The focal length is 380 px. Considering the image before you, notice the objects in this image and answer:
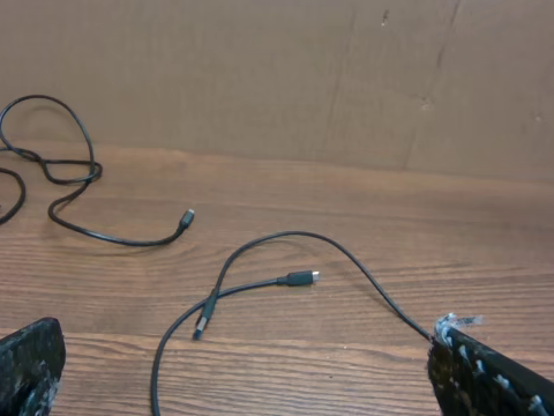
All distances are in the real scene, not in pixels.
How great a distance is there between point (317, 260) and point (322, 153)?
276 millimetres

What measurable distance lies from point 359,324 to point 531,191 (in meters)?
0.50

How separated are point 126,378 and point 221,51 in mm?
449

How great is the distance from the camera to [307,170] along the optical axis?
0.60 meters

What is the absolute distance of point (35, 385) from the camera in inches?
3.13

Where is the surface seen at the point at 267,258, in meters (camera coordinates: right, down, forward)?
(-0.011, 0.053, 0.394)

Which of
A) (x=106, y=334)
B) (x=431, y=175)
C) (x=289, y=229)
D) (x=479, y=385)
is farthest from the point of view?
(x=431, y=175)

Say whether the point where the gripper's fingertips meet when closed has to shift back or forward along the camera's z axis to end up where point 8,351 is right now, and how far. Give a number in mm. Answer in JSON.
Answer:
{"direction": "back", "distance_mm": 24}

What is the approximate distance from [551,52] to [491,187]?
21.5cm

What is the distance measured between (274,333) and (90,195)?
11.51 inches

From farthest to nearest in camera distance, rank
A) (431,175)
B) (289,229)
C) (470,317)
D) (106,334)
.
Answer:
(431,175) > (289,229) > (470,317) > (106,334)

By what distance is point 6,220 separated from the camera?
15.09 inches

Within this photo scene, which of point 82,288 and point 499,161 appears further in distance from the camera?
point 499,161

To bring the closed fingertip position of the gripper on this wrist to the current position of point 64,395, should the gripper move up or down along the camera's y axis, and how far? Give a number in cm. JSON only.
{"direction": "down", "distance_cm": 9.0}

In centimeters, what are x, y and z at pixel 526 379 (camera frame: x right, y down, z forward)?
(4.5, 3.1, 6.9)

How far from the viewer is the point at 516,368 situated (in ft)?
0.24

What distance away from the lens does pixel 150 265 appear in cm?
35.9

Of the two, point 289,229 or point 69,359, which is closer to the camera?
point 69,359

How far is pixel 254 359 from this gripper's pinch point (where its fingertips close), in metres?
0.21

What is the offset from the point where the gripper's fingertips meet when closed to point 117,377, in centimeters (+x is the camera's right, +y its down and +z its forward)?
(-10.5, 8.4, 15.9)

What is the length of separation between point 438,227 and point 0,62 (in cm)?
65.5

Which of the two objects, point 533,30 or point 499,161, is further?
point 499,161

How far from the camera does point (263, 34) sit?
533 mm

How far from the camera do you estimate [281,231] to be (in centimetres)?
44.2

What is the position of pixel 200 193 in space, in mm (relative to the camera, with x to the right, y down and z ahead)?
(-102, -19, 492)

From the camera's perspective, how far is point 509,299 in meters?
0.39

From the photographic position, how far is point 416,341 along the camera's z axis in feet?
1.07
